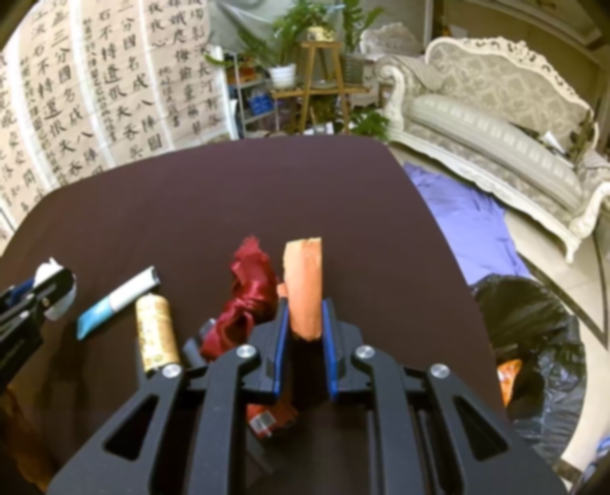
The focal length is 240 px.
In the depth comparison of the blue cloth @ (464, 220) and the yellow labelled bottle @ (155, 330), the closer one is the yellow labelled bottle.
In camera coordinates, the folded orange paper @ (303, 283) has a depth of 11 cm.
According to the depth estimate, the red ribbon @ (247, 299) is 11 cm from the camera.
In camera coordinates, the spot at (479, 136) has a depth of 100 cm.
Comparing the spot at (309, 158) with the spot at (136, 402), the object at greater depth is the spot at (309, 158).
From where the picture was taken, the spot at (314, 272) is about 12 cm away.
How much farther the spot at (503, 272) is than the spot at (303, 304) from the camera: 73 cm.
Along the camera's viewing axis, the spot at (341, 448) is 9 cm out.
